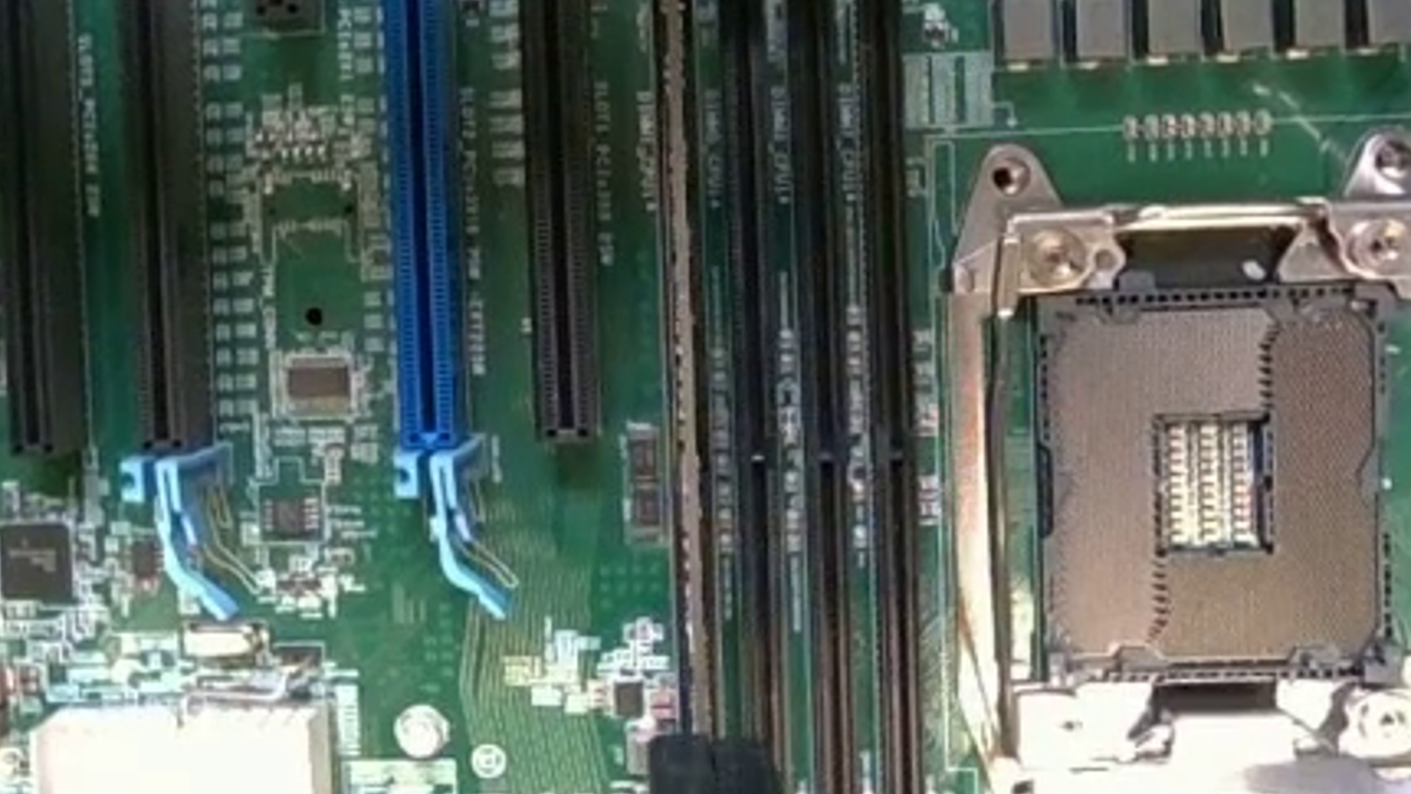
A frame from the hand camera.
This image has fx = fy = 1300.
**Question:** How much is the width of the empty CPU socket at <1212, 470>?
**Answer:** Around 0.049 m.

